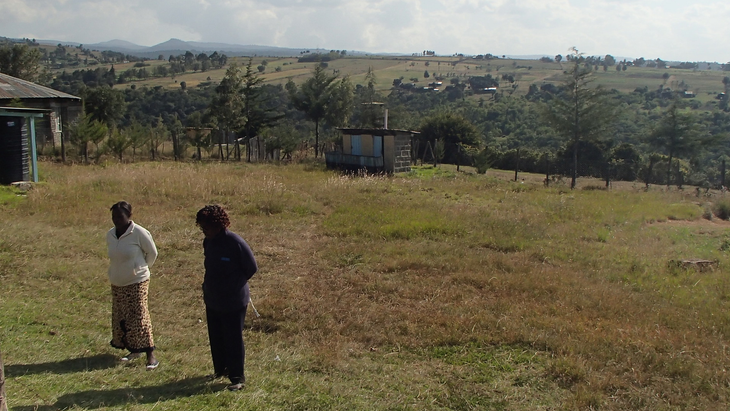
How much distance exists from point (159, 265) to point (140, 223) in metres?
3.12

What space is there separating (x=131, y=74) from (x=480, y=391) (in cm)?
7914

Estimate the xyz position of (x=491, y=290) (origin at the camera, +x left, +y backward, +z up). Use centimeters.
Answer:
(-172, -812, -116)

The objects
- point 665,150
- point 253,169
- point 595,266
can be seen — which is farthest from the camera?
point 665,150

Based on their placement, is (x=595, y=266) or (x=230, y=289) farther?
(x=595, y=266)

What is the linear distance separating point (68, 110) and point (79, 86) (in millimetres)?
8294

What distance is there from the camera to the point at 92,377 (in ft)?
16.6

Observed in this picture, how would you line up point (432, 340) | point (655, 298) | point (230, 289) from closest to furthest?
point (230, 289) < point (432, 340) < point (655, 298)

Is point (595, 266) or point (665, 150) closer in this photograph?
point (595, 266)

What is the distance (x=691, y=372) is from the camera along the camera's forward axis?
543 centimetres

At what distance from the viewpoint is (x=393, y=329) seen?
21.9ft

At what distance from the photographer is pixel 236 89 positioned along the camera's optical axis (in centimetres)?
2873

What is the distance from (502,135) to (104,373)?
4294cm

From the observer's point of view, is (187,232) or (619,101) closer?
(187,232)

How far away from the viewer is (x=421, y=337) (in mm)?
6411

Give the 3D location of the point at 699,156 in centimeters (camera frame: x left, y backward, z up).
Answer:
(-1498, -2654, 220)

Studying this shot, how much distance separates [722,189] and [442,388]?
65.3 feet

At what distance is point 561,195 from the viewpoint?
18.5 meters

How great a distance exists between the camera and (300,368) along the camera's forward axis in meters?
5.62

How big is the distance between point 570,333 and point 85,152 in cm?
2250

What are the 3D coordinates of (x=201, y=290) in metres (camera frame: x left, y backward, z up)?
(2.30, -8.29, -1.19)

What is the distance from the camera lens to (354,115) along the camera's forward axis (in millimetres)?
35350

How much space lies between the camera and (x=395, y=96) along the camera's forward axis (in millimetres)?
59723
